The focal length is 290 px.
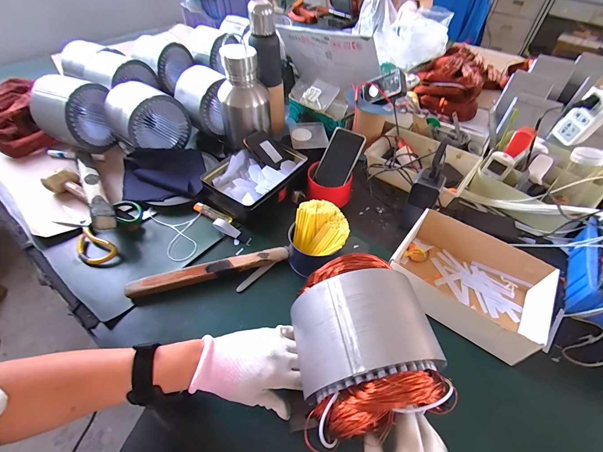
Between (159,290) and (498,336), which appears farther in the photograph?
(159,290)

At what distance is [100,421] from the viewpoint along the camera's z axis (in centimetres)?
103.6

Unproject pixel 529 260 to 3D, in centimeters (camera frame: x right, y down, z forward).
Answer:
(42.5, 6.6, 51.6)

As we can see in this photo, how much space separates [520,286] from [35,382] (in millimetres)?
729

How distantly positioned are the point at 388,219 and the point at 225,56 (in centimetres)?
48.8

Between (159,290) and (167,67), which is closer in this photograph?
(159,290)

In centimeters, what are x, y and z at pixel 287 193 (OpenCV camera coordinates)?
(-3.0, -7.1, 66.6)

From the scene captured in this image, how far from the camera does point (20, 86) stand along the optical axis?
88.7 cm

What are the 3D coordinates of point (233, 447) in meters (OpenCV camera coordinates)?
(-0.095, 0.317, 0.405)

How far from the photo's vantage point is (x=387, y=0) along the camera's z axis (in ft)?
3.745

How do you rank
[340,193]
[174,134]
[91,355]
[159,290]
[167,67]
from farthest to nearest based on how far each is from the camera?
[167,67], [174,134], [340,193], [159,290], [91,355]

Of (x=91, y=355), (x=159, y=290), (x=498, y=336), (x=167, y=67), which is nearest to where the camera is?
(x=91, y=355)

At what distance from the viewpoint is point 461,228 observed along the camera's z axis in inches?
22.68

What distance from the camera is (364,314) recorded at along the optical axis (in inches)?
11.08

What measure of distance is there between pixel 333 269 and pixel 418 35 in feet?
4.208

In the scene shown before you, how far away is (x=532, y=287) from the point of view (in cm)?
51.0

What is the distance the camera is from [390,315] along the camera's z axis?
28.8 cm

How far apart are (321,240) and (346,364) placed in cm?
28.3

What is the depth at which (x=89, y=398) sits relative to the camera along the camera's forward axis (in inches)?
12.74

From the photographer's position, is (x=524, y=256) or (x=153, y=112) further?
(x=153, y=112)

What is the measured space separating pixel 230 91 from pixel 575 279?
82.1 centimetres

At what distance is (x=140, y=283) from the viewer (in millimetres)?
504

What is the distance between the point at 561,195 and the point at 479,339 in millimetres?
426
